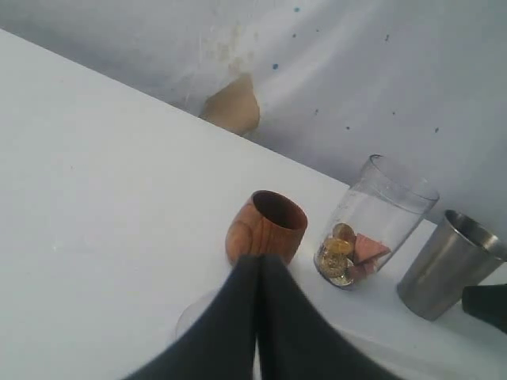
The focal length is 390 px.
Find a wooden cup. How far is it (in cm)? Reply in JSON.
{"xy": [270, 225], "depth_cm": 36.6}
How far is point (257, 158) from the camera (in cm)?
69.5
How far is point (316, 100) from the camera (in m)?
0.747
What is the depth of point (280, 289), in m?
0.092
